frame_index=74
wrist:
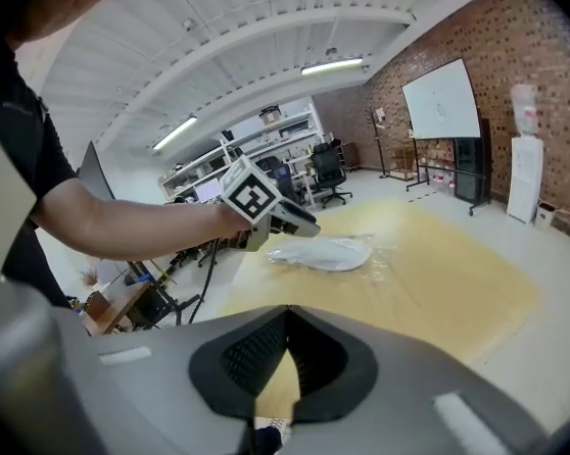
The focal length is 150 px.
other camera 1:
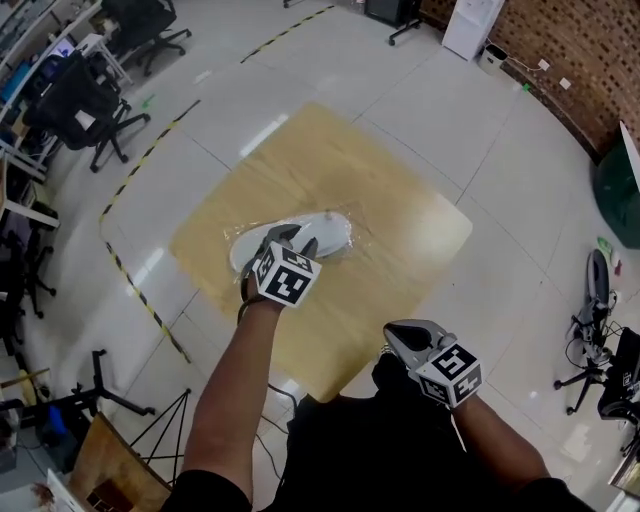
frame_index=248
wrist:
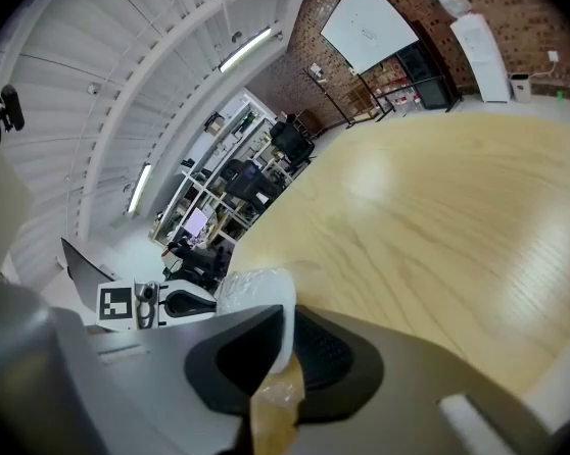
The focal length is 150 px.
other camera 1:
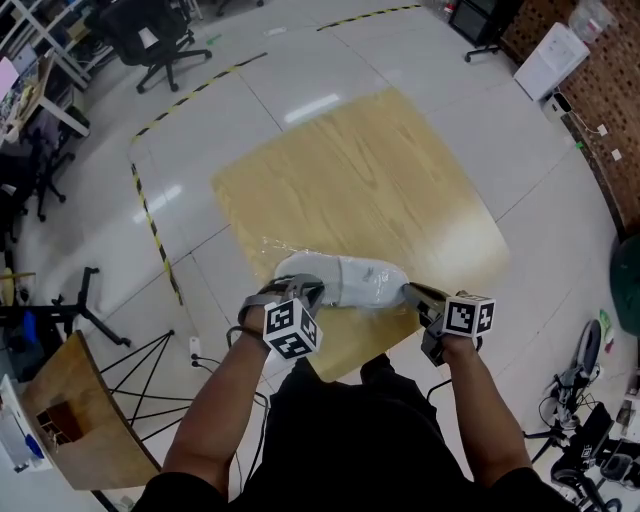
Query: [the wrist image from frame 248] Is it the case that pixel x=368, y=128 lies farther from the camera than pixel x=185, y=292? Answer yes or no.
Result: yes
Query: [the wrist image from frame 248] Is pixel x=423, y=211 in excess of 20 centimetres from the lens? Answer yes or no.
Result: no
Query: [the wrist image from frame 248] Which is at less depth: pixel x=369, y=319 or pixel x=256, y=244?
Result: Pixel x=369, y=319 is closer to the camera.
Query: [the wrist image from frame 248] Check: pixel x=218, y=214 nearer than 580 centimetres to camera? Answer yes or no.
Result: yes
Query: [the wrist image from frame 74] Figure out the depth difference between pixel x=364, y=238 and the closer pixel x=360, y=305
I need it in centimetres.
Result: About 16.1 centimetres further away.
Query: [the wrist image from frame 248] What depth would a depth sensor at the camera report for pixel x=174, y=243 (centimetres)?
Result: About 201.0 centimetres from the camera.
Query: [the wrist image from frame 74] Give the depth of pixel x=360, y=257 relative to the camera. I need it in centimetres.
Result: Roughly 33.4 centimetres.
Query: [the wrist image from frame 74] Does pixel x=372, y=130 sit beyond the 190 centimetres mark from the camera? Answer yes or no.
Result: yes
